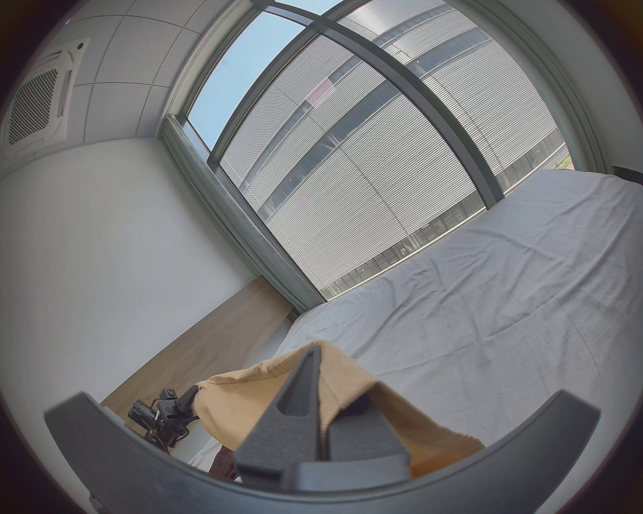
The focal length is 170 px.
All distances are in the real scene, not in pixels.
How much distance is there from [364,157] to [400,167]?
0.749 ft

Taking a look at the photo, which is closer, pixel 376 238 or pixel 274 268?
pixel 376 238

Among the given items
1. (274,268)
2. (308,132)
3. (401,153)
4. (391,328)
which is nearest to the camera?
(391,328)

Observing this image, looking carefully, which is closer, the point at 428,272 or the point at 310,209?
the point at 428,272

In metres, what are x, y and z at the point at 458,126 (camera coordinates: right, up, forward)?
(0.706, 0.668, 0.606)

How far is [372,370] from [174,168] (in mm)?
2275

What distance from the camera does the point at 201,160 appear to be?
1.217 metres

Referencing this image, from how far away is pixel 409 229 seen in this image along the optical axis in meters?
1.016

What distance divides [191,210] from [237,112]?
932 millimetres

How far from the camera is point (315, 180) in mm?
1136

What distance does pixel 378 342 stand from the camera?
548 millimetres

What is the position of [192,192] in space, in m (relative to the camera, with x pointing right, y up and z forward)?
(-1.226, 0.607, 1.369)

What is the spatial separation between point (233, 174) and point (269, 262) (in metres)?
0.885

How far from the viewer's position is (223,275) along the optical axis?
4.099ft

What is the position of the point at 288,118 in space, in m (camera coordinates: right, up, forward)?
(-0.234, 0.987, 1.036)

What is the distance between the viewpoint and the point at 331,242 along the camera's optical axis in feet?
4.093

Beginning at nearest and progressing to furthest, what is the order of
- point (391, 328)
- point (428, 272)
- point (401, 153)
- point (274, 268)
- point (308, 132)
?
point (391, 328) → point (428, 272) → point (401, 153) → point (308, 132) → point (274, 268)

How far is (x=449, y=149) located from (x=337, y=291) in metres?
1.238

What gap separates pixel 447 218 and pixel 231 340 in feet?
5.054

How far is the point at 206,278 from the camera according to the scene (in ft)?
3.693

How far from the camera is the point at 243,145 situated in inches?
49.03

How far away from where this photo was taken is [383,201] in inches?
40.22

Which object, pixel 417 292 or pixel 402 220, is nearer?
pixel 417 292
